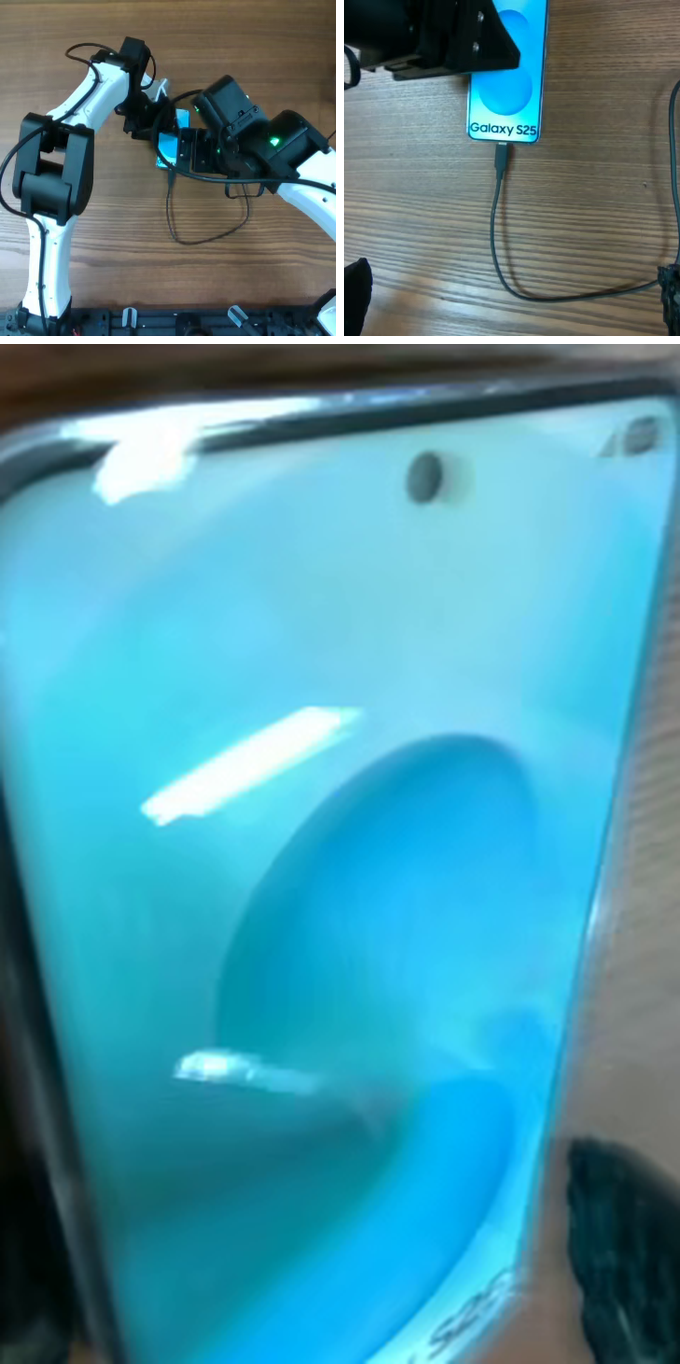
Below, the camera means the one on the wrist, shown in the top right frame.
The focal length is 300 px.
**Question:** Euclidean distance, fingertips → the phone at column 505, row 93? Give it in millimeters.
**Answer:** 220 mm

